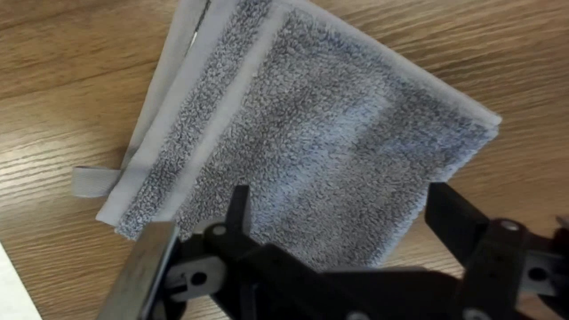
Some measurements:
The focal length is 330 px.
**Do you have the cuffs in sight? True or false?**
False.

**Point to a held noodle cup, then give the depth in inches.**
This photo doesn't show any held noodle cup.

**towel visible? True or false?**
True.

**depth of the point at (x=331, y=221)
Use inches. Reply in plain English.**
Around 7.8 inches.

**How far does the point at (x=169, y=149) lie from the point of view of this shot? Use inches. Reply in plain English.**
I'd say 7.8 inches.

